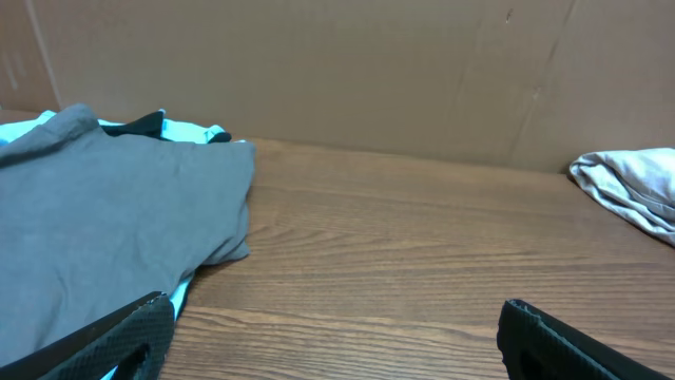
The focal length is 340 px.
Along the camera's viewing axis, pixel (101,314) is 9.2 inches out.
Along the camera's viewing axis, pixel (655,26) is 21.8 inches out.
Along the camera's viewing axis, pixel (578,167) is 25.2 inches out.
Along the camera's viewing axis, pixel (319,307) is 12.1 inches out.
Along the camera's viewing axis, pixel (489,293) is 13.9 inches out.
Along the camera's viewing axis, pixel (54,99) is 22.4 inches out.
